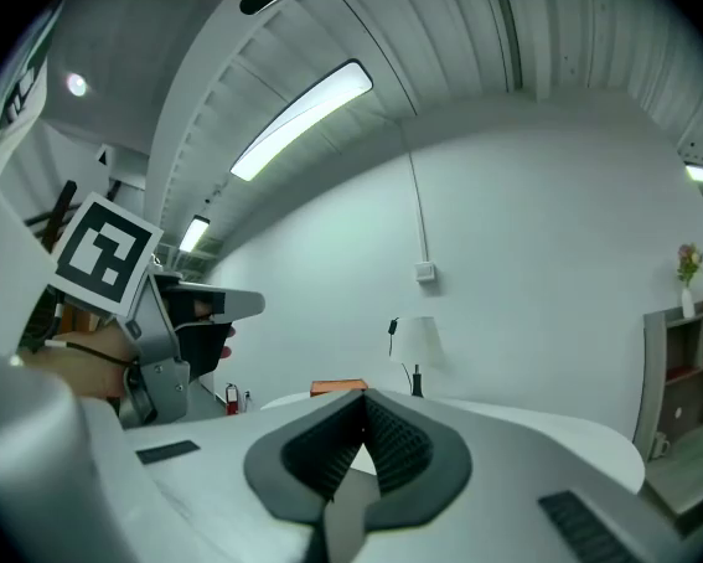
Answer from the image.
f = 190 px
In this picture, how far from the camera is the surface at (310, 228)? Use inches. Close to 58.1in.
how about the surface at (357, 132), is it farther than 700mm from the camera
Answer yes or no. Yes.
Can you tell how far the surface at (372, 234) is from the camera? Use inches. It's about 43.2in away.
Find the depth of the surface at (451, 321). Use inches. It's about 29.3in away.
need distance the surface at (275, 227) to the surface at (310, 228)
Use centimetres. ~59.6cm
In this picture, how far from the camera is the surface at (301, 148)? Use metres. Close to 1.476m.
